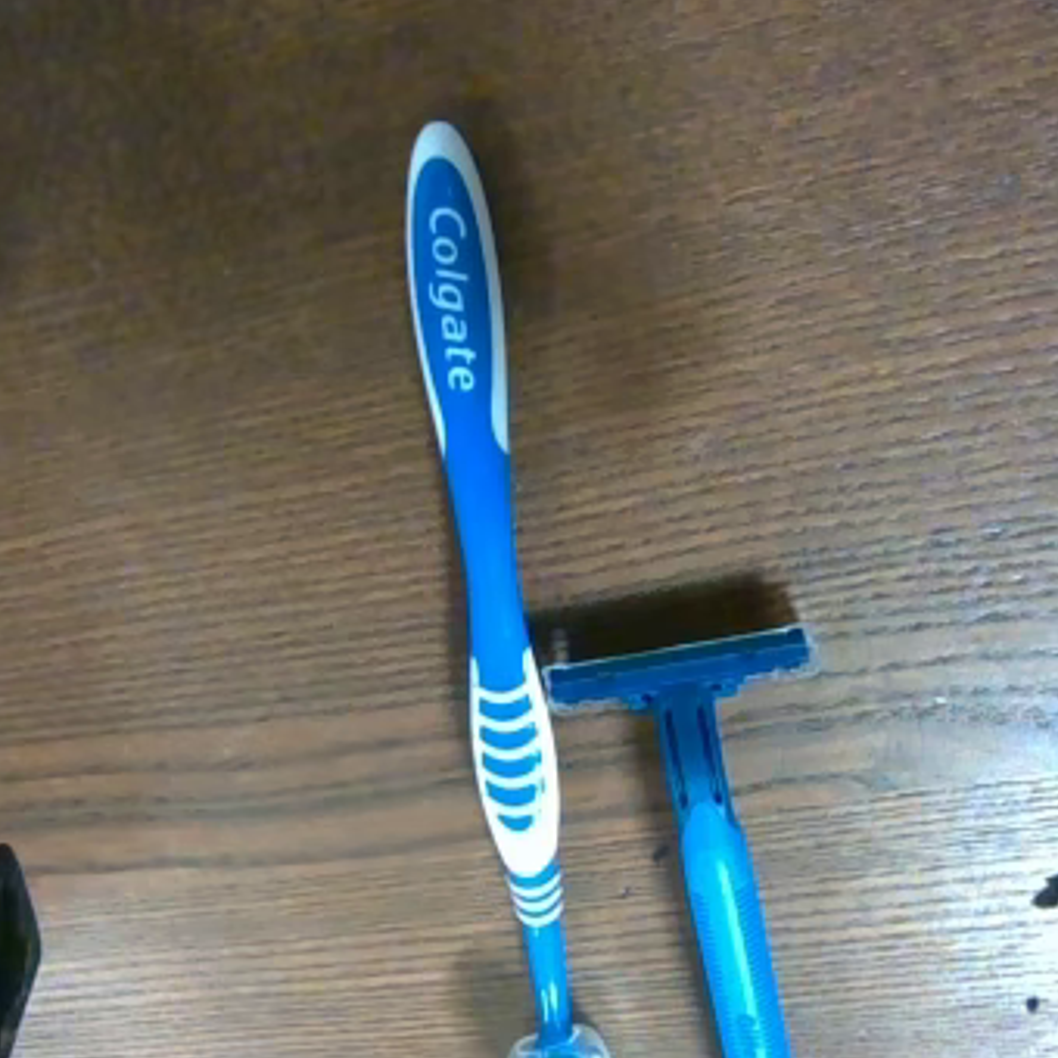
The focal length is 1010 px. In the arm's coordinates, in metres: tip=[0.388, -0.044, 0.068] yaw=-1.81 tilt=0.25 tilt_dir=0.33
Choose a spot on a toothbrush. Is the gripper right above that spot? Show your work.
Toothbrush: at (518, 735)
Spot straight below the gripper: (572, 664)
Offset right in the picture ≈ -0.009 m
Offset up in the picture ≈ -0.011 m
Picture right, in the arm's axes = (cos(yaw), sin(yaw)) = (cos(-1.81), sin(-1.81)) = (-0.237, -0.972)
Picture up, in the arm's axes = (-sin(yaw), cos(yaw)) = (0.972, -0.237)
Move = offset right × picture right + offset up × picture up = -0.009 × (-0.237, -0.972) + (-0.011) × (0.972, -0.237) = (-0.009, 0.011) m
Target = tip + move = (0.388, -0.044) + (-0.009, 0.011) = (0.379, -0.033) m
Distance to move = √((-0.009)² + 0.011²) = 0.014 m
Lined up (within 0.02 m)? 0.014 < 0.02, so yes
